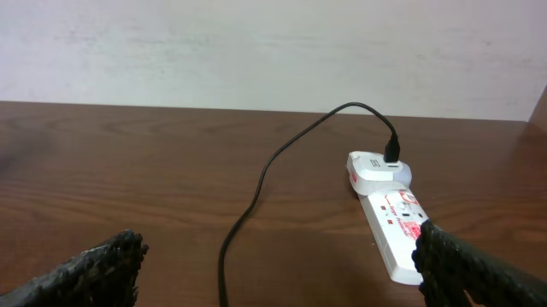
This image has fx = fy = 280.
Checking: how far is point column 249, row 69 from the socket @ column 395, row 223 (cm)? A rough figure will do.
~42 centimeters
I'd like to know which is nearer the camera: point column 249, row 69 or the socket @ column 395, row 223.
The socket @ column 395, row 223, by the look of it.
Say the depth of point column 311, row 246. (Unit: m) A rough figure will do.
0.30 meters from the camera.
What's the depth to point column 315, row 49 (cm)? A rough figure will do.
It's roughly 55 centimeters from the lens.
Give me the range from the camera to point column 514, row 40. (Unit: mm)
Roughly 539 millimeters.
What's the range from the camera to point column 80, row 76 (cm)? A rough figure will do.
About 59 centimeters from the camera.
